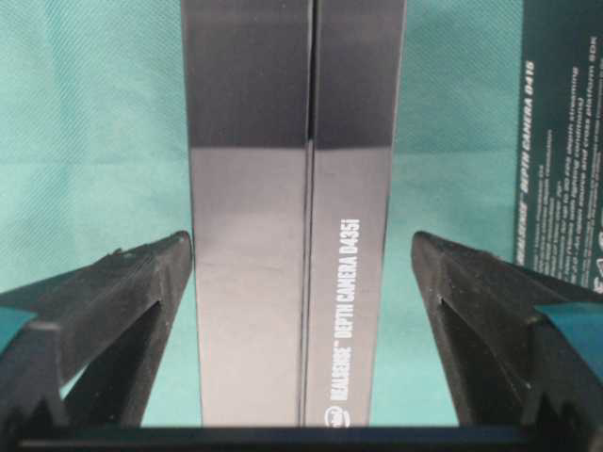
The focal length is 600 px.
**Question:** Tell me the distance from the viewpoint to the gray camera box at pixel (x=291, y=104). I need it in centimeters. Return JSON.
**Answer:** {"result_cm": 14.4}

